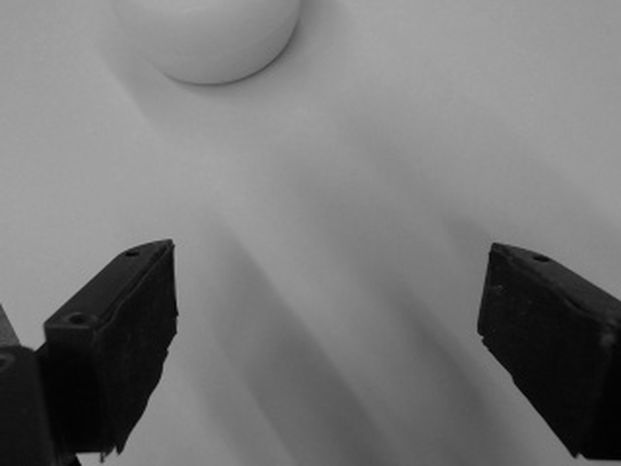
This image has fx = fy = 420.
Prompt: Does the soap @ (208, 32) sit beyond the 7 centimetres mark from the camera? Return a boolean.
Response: True

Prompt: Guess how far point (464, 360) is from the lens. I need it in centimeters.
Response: 12.0

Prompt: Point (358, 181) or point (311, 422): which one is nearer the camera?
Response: point (311, 422)

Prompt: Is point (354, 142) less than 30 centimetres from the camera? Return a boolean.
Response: True

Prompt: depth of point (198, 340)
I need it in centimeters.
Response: 12.7

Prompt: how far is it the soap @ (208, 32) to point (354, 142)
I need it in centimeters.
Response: 5.8

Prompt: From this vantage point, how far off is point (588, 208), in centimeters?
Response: 13.1

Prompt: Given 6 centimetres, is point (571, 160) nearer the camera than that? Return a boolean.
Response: False

